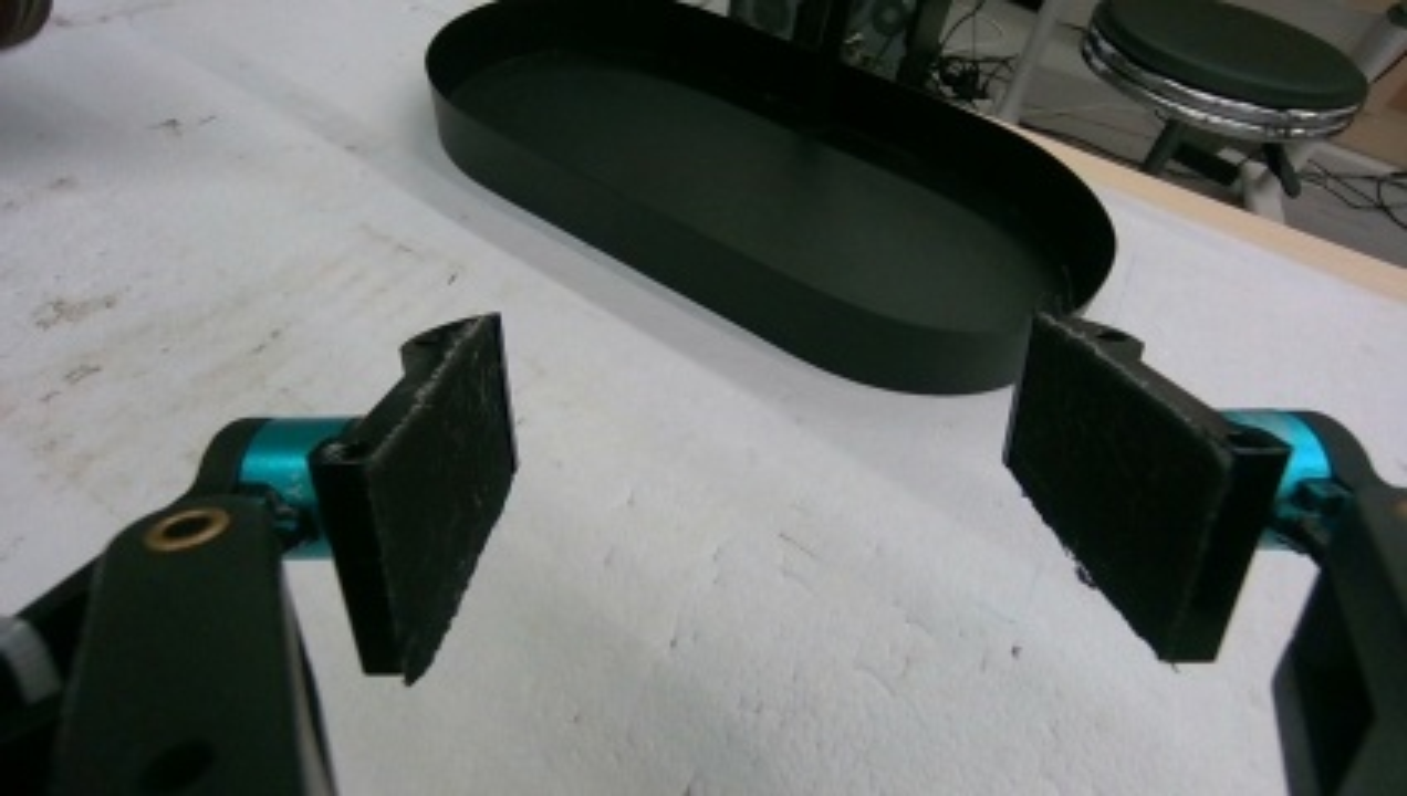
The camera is seventeen centimetres above the work surface.
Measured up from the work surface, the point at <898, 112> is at two centimetres.
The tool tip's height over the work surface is eight centimetres.
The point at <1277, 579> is zero centimetres above the work surface.
